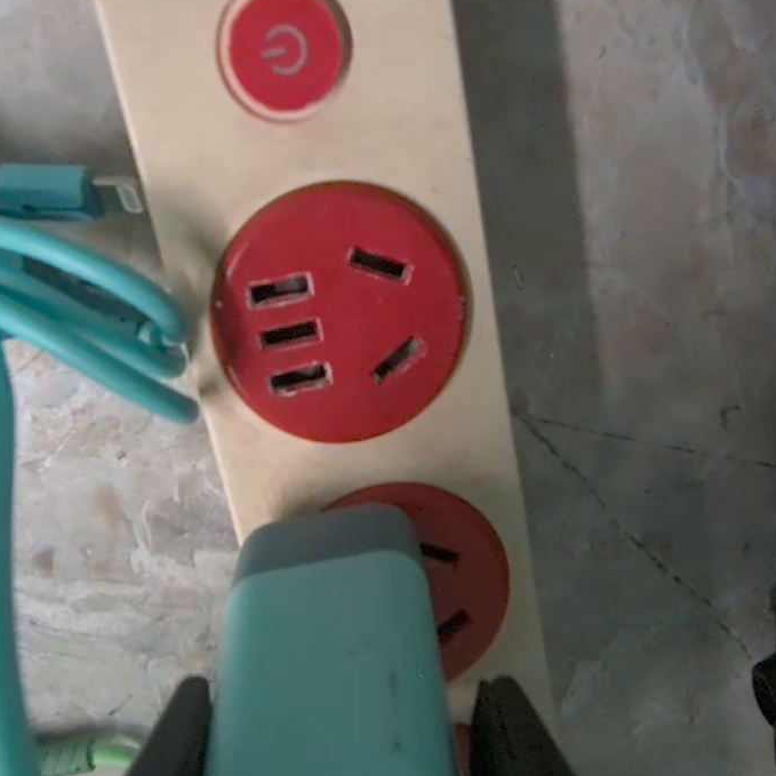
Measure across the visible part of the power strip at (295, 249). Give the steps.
Real size ≈ 4.5 cm
Opposite edges: (166, 269), (481, 222)
Size in the image = √((481 − 166)² + (269 − 222)²) = 318 px
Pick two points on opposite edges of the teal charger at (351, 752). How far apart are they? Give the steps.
Real size ≈ 2.6 cm
Opposite edges: (204, 774), (452, 738)
Size in the image = √((452 − 204)² + (774 − 738)²) = 251 px
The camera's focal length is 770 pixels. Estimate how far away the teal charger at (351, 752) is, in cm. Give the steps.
Depth = focal length × real size ÷ size in the image = 770 × 2.6 ÷ 251 = 8.0 cm
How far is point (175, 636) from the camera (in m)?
0.159
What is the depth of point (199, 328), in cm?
11.2
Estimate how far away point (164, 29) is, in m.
0.102
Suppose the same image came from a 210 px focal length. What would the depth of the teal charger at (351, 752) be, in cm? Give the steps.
Depth = focal length × real size ÷ size in the image = 210 × 2.6 ÷ 251 = 2.2 cm
